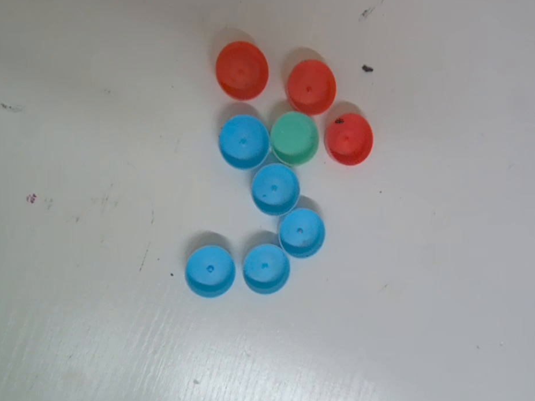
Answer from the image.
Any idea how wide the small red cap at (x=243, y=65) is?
2.6 cm.
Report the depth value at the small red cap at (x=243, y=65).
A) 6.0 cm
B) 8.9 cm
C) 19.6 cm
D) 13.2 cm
C
